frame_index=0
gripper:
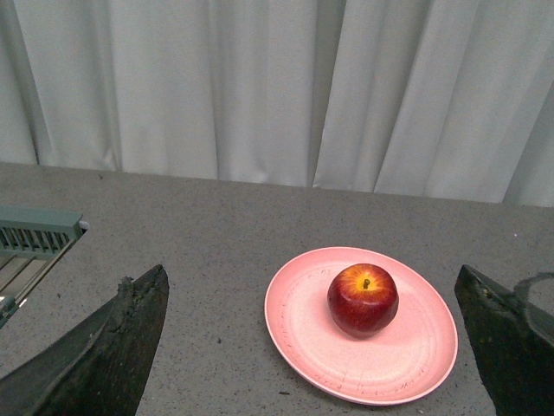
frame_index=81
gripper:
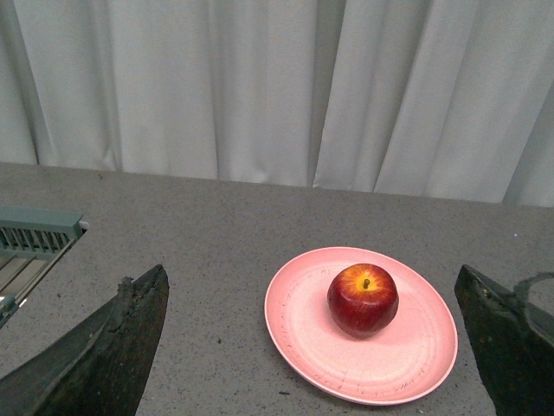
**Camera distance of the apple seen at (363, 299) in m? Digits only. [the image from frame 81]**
0.374

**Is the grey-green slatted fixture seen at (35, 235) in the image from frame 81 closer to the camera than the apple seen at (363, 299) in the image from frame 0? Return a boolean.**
False

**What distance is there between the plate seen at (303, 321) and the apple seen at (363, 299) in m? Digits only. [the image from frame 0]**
0.090

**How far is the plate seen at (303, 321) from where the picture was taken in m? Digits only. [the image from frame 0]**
0.426

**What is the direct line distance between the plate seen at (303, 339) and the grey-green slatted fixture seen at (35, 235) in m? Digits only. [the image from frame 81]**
0.504

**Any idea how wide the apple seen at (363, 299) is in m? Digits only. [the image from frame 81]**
0.081

